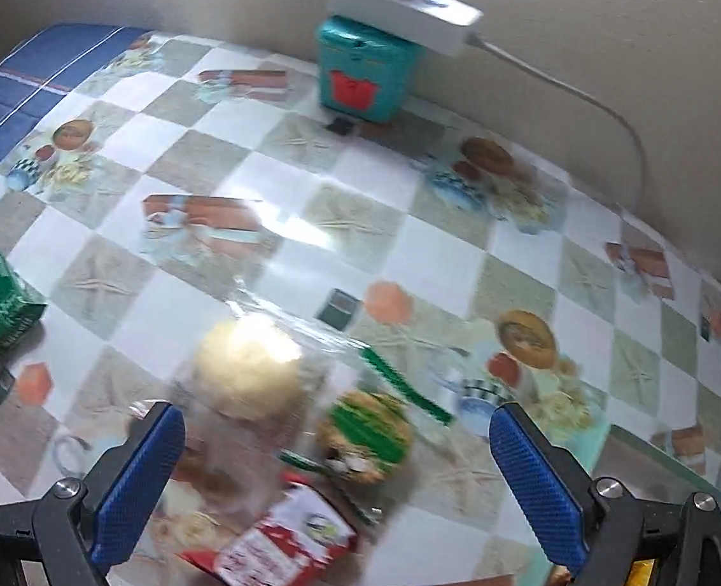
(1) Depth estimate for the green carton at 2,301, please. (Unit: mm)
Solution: 179
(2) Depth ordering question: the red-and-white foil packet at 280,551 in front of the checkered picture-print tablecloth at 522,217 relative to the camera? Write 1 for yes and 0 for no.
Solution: 1
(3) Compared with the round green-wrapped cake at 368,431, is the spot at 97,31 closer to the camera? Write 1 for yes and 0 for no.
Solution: 0
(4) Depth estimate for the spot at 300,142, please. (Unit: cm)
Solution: 30.9
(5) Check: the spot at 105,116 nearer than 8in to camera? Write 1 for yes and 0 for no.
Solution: 0
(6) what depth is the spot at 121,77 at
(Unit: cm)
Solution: 32.2
